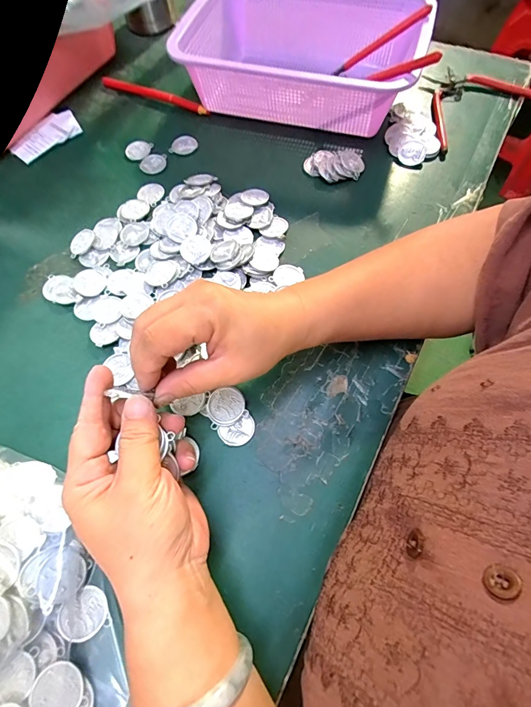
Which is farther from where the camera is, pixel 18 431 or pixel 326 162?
pixel 326 162

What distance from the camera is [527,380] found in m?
0.180

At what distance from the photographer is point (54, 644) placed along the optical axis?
22.5cm

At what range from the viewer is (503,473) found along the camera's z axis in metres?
0.166

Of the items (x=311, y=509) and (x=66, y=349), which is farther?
(x=66, y=349)

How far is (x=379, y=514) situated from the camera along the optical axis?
0.207 meters

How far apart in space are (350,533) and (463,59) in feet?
1.946

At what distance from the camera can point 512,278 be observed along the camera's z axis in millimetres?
247

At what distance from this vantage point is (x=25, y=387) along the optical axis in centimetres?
31.2

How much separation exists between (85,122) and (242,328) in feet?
1.364

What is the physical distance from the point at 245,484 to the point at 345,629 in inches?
4.64

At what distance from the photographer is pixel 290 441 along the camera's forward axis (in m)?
0.282

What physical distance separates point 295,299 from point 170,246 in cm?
16.9

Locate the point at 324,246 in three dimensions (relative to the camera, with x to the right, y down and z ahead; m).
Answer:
(0.059, -0.106, 0.357)

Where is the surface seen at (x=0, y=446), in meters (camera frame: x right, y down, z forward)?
(-0.211, 0.074, 0.287)

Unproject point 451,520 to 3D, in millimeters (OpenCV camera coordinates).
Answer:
(86, 78, 168)

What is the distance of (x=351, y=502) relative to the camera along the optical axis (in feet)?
0.861

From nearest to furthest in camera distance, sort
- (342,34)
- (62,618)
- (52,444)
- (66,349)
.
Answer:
1. (62,618)
2. (52,444)
3. (66,349)
4. (342,34)

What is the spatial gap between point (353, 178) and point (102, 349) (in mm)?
312

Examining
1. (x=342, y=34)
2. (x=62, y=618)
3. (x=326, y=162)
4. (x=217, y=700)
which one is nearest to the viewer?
(x=217, y=700)

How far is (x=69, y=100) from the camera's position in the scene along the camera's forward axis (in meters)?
0.469

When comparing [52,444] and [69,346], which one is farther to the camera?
[69,346]

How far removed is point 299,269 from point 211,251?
0.087 m
